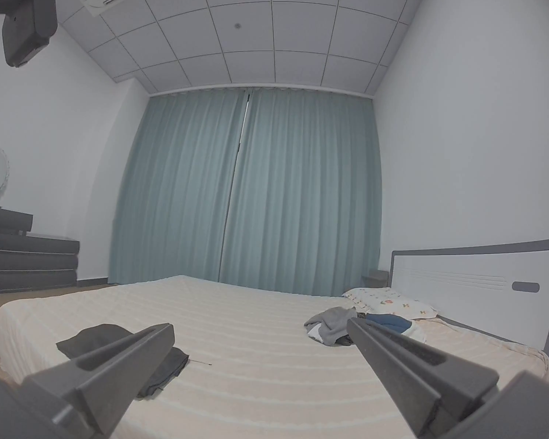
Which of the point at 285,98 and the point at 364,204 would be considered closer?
the point at 364,204

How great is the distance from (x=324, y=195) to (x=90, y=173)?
2.824 meters

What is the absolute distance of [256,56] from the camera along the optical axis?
1843 mm

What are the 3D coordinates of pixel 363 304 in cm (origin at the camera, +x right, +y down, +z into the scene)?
(64.3, 59.1, 122.6)

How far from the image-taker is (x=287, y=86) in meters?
2.286

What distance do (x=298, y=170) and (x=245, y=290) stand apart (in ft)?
4.481

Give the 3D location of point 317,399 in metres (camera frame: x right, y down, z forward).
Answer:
(0.111, 0.417, 0.332)

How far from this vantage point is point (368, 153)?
2.128m

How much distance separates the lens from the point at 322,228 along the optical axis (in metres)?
1.976

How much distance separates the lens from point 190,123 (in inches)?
88.72

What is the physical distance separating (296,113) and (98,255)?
122.20 inches

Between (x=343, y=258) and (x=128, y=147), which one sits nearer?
(x=343, y=258)

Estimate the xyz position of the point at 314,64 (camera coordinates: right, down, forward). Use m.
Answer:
(0.513, -1.849, 1.916)

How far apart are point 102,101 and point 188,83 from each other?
1.318m

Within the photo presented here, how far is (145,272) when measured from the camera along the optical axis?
1.925 m

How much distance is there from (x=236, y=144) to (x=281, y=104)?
80.2cm

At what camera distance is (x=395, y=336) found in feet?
0.217

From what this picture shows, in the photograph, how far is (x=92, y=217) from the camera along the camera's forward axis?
1700mm

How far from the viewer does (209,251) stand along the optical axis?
1.951 meters

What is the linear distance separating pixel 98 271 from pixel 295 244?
2.486 meters

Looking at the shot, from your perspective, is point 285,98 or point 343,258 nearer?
point 343,258
